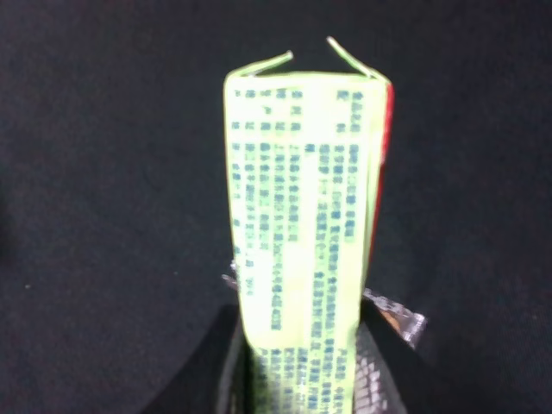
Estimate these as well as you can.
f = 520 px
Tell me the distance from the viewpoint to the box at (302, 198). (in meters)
roughly 0.099 m
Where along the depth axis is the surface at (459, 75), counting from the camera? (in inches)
roughly 14.5 in
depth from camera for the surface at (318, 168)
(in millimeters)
roughly 96 mm
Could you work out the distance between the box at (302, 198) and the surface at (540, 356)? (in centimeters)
roughly 33.8 cm
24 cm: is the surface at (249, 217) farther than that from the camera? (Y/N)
N
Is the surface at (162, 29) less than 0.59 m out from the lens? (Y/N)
Y
